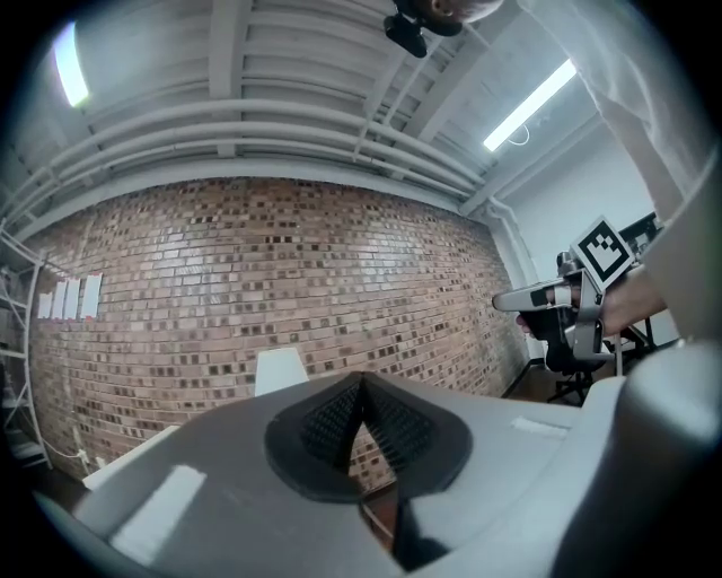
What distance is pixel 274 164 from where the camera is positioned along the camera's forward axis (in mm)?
1164

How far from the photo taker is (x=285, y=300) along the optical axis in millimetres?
896

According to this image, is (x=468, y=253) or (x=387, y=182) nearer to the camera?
(x=387, y=182)

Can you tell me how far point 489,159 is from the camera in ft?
5.872

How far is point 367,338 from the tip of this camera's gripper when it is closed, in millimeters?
931

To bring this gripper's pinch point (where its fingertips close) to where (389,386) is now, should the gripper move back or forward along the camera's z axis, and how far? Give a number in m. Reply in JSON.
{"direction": "back", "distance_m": 0.022}

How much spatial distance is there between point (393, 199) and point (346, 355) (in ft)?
4.819

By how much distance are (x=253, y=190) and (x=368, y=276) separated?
1052 mm

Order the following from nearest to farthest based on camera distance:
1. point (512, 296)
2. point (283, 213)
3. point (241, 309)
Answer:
point (512, 296) → point (241, 309) → point (283, 213)

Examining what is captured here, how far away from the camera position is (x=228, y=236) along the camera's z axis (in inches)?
34.15

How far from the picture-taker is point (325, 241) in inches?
43.86

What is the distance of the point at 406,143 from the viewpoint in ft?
3.928

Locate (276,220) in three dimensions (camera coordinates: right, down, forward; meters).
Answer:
(-0.549, -0.441, 1.026)

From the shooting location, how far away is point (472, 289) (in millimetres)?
1609

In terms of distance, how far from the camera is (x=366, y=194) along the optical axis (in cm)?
143.8

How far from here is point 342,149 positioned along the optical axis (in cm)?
128.9

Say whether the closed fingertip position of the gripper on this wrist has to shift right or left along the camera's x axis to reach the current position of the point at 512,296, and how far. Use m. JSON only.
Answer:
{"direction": "right", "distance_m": 0.196}

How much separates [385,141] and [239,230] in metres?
1.635

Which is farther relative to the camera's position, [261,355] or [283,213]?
[283,213]

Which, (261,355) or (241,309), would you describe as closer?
(261,355)

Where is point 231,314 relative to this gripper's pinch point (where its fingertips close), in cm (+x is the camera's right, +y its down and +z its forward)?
(-67.2, 8.8, 65.1)

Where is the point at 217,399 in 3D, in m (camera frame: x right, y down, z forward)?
(-0.698, 0.549, 0.598)

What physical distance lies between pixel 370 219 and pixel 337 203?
0.293 metres

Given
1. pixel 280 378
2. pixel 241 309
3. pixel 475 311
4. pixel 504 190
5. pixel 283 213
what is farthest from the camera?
pixel 504 190

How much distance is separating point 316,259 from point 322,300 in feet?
0.889

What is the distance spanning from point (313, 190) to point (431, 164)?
47.23 inches

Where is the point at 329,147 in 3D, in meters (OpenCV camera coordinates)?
(-0.238, -1.115, 1.125)
